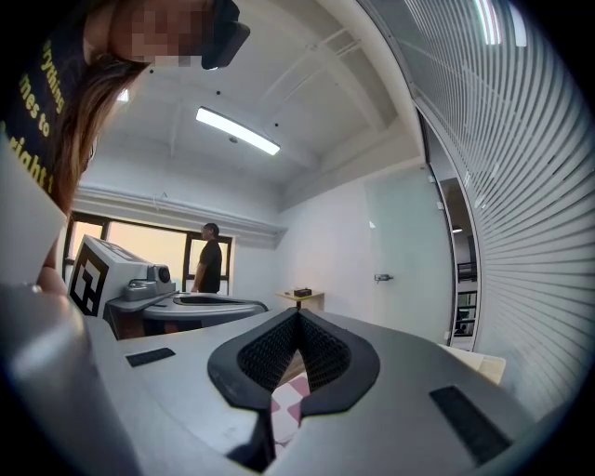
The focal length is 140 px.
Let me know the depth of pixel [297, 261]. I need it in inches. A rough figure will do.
Approx. 111 in.
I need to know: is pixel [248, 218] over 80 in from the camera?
Yes.
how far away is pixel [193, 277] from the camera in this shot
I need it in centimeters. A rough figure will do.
Approx. 235 cm.
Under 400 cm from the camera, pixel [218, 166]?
Yes.
